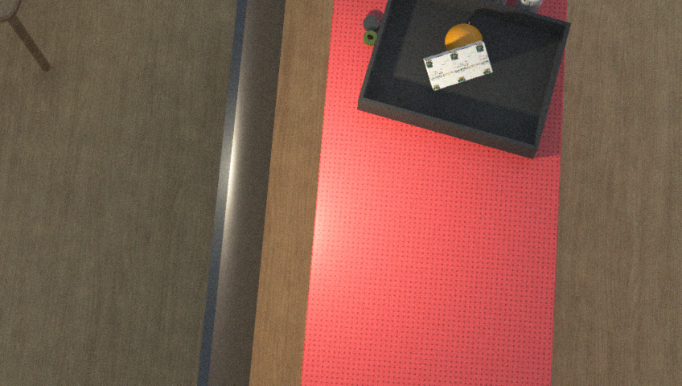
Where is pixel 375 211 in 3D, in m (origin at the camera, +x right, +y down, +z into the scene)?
(0.076, 0.039, 2.730)

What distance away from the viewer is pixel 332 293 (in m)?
2.690

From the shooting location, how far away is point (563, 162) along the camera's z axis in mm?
3614

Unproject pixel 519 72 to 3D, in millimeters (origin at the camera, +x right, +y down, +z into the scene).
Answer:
(397, -268, 2799)

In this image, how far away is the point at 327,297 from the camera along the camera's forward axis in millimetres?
2688

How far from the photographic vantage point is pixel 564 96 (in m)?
3.658

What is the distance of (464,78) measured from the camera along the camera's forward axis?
267.6 centimetres

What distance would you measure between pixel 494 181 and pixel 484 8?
1.267ft

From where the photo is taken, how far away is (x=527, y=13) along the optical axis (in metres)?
2.753

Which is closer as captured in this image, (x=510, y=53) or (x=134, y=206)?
(x=510, y=53)

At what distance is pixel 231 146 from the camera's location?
2.478 meters

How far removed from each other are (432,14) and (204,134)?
102.4 cm

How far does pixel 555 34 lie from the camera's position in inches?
110.71

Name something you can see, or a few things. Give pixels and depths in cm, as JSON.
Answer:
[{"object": "box", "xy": [458, 65], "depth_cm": 267.1}, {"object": "gear", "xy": [370, 34], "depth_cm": 280.7}]

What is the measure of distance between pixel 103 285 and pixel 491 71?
4.607 ft

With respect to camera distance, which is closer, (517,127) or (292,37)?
(517,127)

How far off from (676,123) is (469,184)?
1.149 m

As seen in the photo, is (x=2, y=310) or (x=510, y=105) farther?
(x=2, y=310)
